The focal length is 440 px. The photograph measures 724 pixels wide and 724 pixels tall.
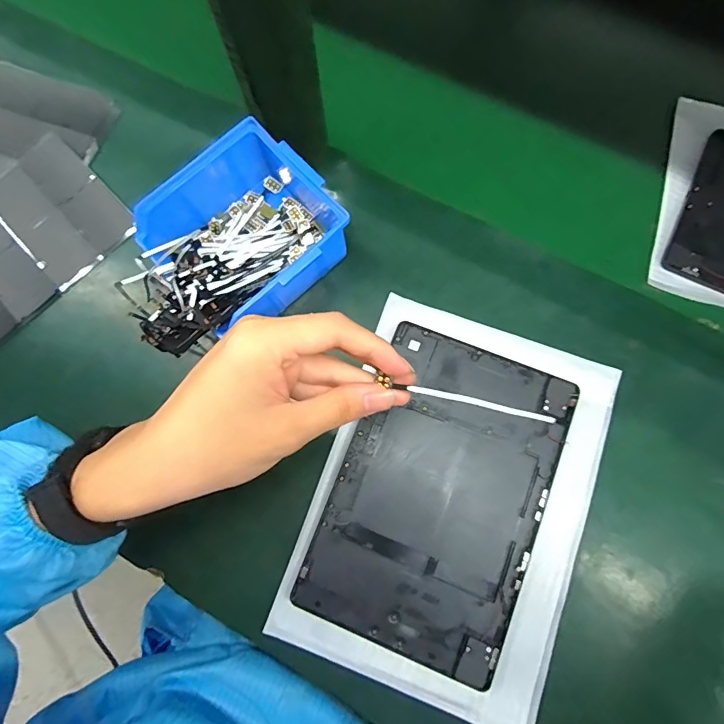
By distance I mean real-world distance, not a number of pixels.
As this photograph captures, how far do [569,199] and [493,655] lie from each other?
391mm

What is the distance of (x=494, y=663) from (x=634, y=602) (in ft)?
0.82

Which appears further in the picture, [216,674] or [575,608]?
[575,608]

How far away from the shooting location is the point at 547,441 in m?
0.35

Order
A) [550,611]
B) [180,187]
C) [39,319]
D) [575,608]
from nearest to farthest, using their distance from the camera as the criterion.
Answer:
[550,611]
[180,187]
[39,319]
[575,608]

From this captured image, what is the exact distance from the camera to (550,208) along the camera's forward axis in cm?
41.5

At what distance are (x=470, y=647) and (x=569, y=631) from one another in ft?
1.05

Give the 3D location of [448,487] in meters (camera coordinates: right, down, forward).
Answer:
(0.068, 0.098, 0.343)

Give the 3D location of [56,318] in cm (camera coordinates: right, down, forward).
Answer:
(-27.2, -3.9, 38.9)

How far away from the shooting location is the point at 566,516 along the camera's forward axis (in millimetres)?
334

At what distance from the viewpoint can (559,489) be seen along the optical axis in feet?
1.11

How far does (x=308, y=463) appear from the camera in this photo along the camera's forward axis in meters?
0.36

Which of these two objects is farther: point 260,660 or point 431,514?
point 260,660

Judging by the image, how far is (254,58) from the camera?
29.8 centimetres

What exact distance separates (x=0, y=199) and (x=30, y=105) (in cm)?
10.0

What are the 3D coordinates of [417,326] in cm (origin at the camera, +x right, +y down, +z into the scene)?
(4.7, -3.0, 37.0)

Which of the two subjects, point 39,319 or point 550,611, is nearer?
point 550,611

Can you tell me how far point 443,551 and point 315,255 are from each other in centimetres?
24.3

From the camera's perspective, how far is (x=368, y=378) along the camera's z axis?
0.25 m

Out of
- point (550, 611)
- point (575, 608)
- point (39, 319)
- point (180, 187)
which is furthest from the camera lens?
point (575, 608)

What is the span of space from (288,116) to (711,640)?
55.6cm

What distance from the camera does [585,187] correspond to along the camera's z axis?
41.5cm

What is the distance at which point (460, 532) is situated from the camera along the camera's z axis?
336mm
